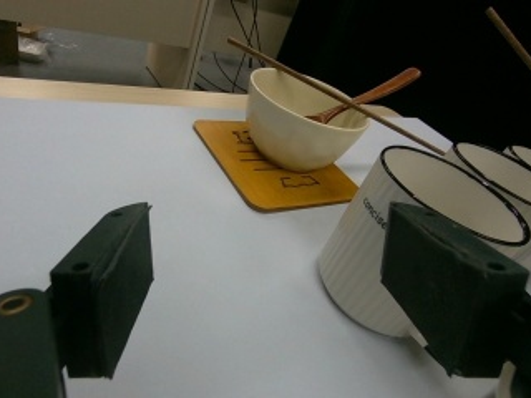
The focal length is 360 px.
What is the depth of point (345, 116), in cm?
36.7
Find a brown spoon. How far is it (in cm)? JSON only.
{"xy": [410, 73], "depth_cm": 37.1}
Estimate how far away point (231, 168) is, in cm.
32.3
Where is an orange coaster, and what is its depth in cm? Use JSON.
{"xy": [276, 189], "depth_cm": 31.9}
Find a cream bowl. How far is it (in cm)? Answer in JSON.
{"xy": [301, 143], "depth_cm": 31.0}
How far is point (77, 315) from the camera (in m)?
0.06
